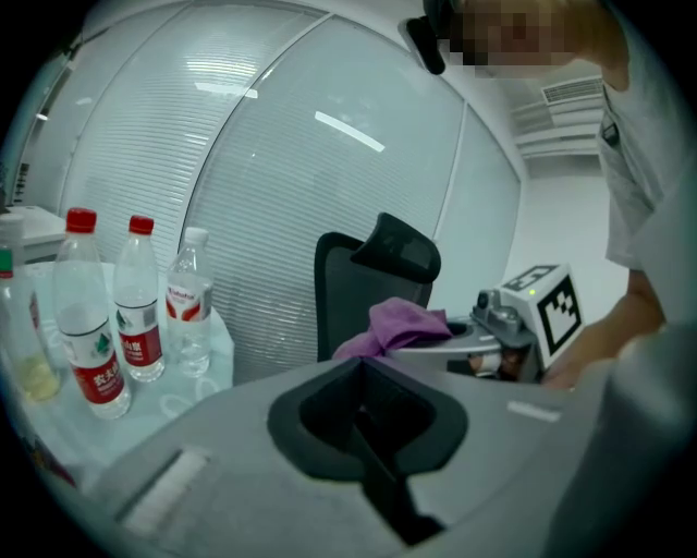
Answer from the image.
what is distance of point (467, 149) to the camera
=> 33.0 inches.
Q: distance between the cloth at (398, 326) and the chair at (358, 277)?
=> 15.2 inches.
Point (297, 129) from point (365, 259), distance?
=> 24.6 inches.
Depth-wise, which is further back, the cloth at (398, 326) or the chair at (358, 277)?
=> The chair.
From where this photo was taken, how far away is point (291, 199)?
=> 23.5 inches.
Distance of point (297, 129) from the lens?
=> 20.7 inches.
